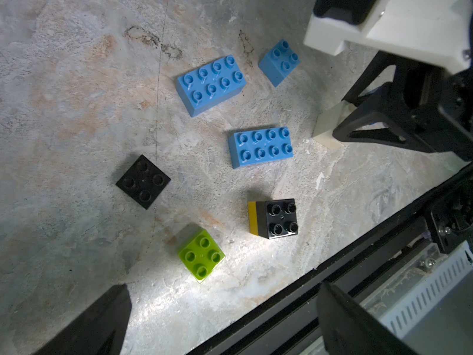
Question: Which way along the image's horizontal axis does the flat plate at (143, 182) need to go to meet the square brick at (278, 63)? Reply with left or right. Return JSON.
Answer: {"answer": "right"}

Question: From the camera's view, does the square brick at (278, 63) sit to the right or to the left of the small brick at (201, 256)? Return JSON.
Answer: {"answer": "right"}

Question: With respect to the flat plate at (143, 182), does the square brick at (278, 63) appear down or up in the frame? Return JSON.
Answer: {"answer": "up"}

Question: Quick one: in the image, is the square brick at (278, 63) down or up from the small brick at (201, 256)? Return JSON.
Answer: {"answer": "up"}

